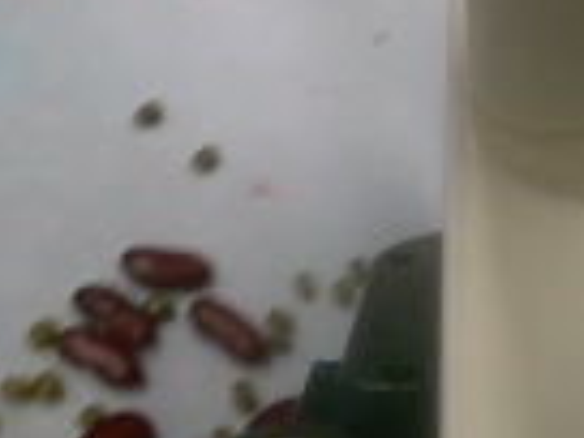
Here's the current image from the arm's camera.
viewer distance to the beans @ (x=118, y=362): 16.7 cm.
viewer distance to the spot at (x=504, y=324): 8.0 cm.
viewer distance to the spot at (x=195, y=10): 23.2 cm.
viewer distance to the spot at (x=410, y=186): 21.3 cm.
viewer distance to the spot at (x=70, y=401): 16.4 cm.
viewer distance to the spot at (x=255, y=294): 18.5 cm.
